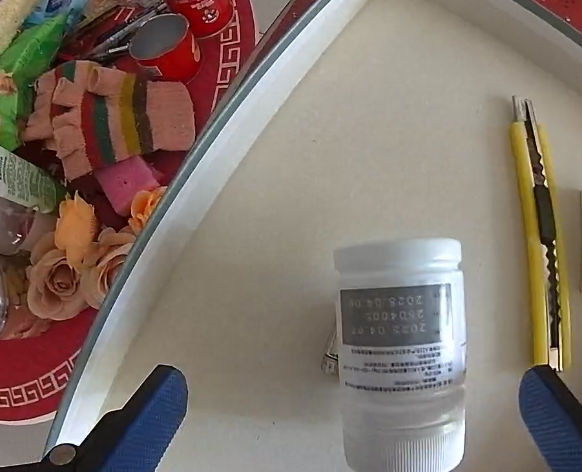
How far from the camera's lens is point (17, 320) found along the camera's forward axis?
1.010 ft

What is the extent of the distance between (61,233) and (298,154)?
0.815ft

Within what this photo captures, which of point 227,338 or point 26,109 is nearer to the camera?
point 227,338

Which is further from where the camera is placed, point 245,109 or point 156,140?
point 156,140

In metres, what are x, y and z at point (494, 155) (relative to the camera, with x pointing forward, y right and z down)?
(0.156, 0.089, -0.037)

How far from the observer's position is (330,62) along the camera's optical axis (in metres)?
0.172

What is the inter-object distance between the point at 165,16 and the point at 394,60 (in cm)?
30.0

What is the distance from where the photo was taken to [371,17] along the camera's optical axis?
0.575 feet

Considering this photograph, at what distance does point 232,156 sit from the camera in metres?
0.158

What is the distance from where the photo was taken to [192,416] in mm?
150

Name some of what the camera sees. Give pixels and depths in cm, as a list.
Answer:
- shallow white tray [259, 88]: 14.5 cm
- white plastic bottle [400, 352]: 9.6 cm

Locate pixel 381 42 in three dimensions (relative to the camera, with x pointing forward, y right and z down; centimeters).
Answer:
(17.2, 4.0, -9.4)

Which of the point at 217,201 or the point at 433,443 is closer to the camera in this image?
the point at 433,443

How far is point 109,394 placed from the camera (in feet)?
0.505

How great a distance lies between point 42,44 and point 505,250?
449mm

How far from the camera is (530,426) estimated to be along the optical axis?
0.086m

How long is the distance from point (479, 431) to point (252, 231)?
0.415 feet

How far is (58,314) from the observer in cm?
34.0
